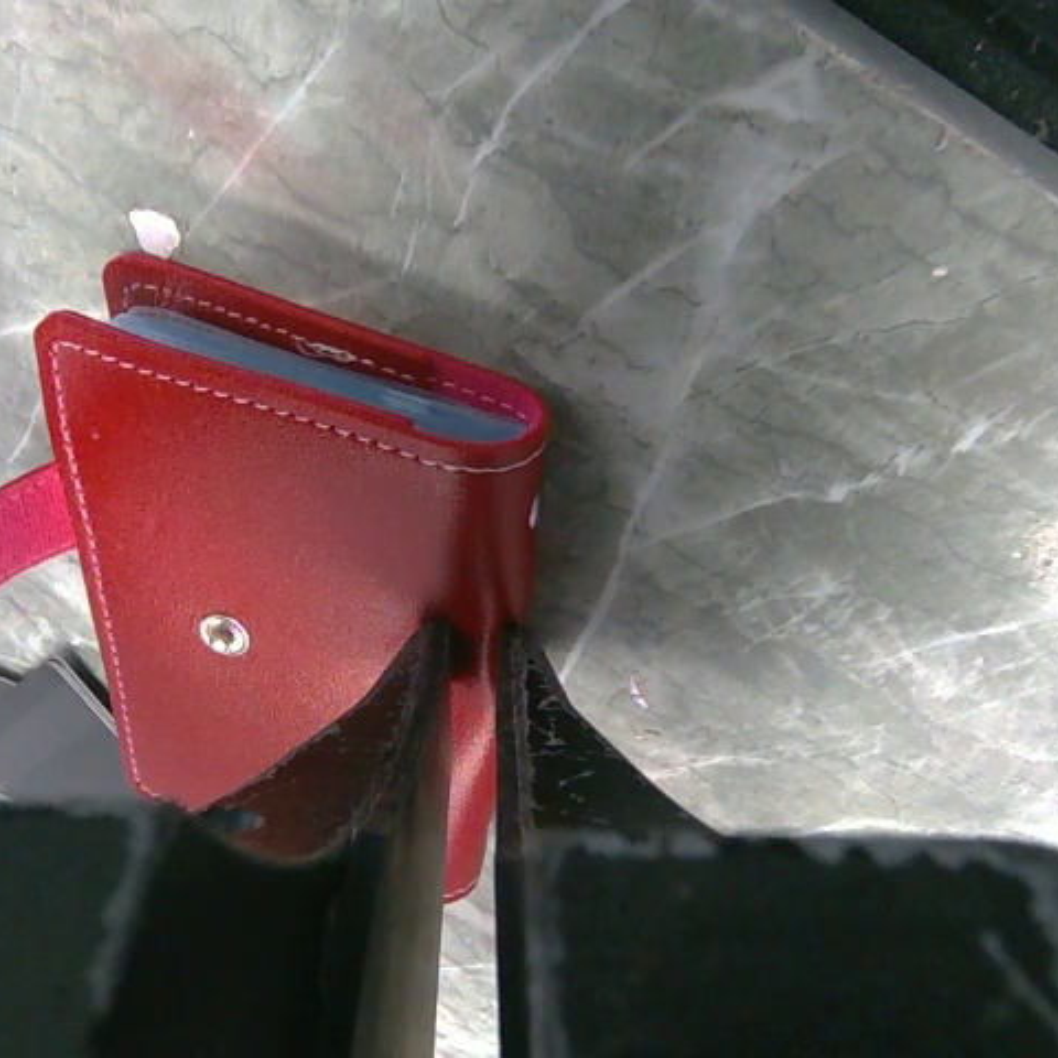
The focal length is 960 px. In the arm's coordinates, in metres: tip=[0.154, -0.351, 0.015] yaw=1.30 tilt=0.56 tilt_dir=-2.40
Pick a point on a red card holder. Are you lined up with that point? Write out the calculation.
Red card holder: pixel (294, 527)
Where the gripper would land: (506, 619)
Error right in the image ~ -0.024 m
Error up in the image ~ 0.022 m
Image right, in the arm's axes = (cos(yaw), sin(yaw)) = (cos(1.30), sin(1.30)) = (0.267, 0.964)
Image up, in the arm's axes = (-sin(yaw), cos(yaw)) = (-0.964, 0.267)
Move = error right * image right + error up * image up = -0.024 * (0.267, 0.964) + 0.022 * (-0.964, 0.267) = (-0.028, -0.017) m
Goal = tip + move = (0.154, -0.351) + (-0.028, -0.017) = (0.126, -0.368) m
Distance to move = sqrt((-0.028)**2 + (-0.017)**2) = 0.033 m
Lined up (within 0.02 m)? 0.033 >= 0.02, so no
